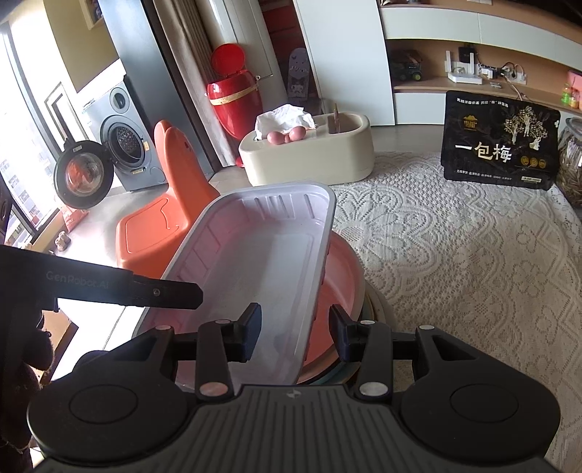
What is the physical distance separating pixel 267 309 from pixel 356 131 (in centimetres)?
35.4

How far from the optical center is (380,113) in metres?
1.448

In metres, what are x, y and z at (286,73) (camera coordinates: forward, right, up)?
(1.568, -0.043, 1.156)

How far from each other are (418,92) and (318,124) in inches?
50.00

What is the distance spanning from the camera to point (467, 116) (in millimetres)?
345

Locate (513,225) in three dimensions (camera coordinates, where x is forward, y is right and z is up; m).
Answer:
(0.314, 0.338, 0.031)

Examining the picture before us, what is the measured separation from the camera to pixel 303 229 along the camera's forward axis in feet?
0.677

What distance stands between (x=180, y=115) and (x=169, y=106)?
0.088m

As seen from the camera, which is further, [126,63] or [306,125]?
[126,63]

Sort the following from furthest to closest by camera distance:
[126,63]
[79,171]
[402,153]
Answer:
[79,171] → [126,63] → [402,153]

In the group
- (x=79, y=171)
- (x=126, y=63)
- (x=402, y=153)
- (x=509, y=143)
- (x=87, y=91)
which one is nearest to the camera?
(x=509, y=143)

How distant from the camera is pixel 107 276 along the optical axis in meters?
0.114

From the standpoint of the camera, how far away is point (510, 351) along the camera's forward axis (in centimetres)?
21.0

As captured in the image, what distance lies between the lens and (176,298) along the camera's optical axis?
0.163 metres

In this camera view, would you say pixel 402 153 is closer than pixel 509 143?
No

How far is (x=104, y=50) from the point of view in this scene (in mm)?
1008

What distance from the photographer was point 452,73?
1.279 m

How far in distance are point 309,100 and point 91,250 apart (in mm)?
1720

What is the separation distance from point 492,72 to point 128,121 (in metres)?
2.412

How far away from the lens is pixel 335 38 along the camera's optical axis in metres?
1.164

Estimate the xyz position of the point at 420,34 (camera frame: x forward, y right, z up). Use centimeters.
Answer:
(102.0, 69.4, 114.6)

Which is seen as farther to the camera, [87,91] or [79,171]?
[79,171]

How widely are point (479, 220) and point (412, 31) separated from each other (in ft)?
4.469
